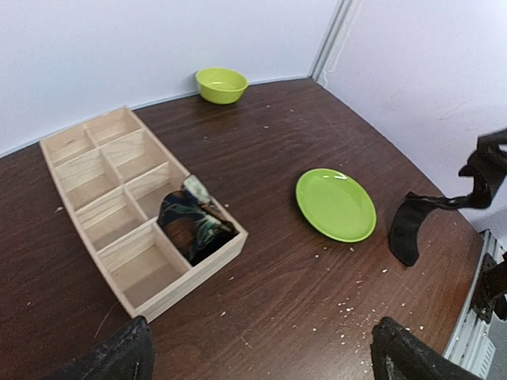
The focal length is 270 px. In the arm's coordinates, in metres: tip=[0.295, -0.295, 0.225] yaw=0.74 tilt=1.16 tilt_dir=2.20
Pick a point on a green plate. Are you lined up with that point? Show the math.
Green plate: at (335, 203)
Where the gripper would land if it went straight down: (212, 370)
Error right in the image ≈ 0.181 m
Error up in the image ≈ 0.269 m
Image right, in the arm's axes = (cos(yaw), sin(yaw)) = (cos(0.74), sin(0.74)) = (0.738, 0.674)
Image up, in the arm's axes = (-sin(yaw), cos(yaw)) = (-0.674, 0.738)
Move = error right · image right + error up · image up = 0.181 · (0.738, 0.674) + 0.269 · (-0.674, 0.738) = (-0.048, 0.321) m
Goal = tip + move = (0.295, -0.295) + (-0.048, 0.321) = (0.247, 0.026) m
Distance to move = √((-0.048)² + 0.321²) = 0.325 m
Lined up (within 0.02 m)? 0.325 ≥ 0.02, so no
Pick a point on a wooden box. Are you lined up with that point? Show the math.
Wooden box: at (113, 172)
Where the gripper would land if it went straight down: (212, 370)
Error right in the image ≈ -0.168 m
Error up in the image ≈ 0.215 m
Image right, in the arm's axes = (cos(yaw), sin(yaw)) = (cos(0.74), sin(0.74)) = (0.738, 0.674)
Image up, in the arm's axes = (-sin(yaw), cos(yaw)) = (-0.674, 0.738)
Move = error right · image right + error up · image up = -0.168 · (0.738, 0.674) + 0.215 · (-0.674, 0.738) = (-0.269, 0.045) m
Goal = tip + move = (0.295, -0.295) + (-0.269, 0.045) = (0.026, -0.250) m
Distance to move = √((-0.269)² + 0.045²) = 0.273 m
Lined up (within 0.02 m)? 0.273 ≥ 0.02, so no
